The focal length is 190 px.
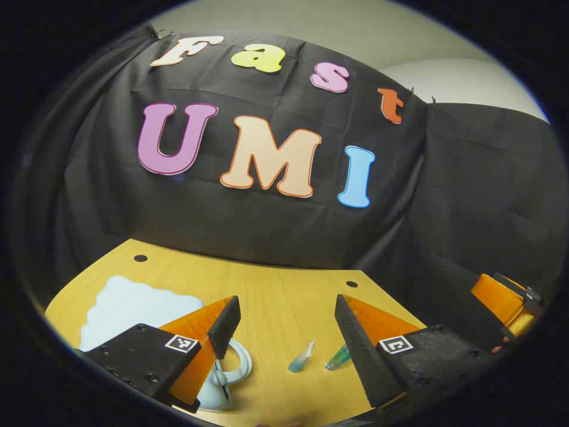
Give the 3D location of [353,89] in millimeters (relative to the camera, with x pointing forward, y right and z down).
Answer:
(602, 285, -597)

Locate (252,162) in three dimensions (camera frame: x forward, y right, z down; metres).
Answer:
(0.606, -0.108, -0.192)

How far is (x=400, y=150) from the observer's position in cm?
69.8

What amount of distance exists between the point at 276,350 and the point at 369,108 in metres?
0.979

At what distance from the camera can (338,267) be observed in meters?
0.795

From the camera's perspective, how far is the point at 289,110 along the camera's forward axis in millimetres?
578

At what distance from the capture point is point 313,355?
0.303 m

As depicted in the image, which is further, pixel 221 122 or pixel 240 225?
pixel 240 225

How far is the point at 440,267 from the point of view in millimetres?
600

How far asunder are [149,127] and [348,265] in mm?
1050

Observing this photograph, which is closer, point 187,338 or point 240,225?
point 187,338

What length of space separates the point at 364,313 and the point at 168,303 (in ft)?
1.485

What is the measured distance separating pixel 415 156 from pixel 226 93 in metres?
0.873

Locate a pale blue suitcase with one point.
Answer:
[133, 308]

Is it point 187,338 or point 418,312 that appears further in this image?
point 418,312

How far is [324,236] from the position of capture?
0.734 metres

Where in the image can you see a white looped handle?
(236, 367)

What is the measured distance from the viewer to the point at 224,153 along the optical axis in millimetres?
575

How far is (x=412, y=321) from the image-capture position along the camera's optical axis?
1.369ft

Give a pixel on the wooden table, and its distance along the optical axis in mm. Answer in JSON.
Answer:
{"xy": [272, 297], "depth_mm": 513}
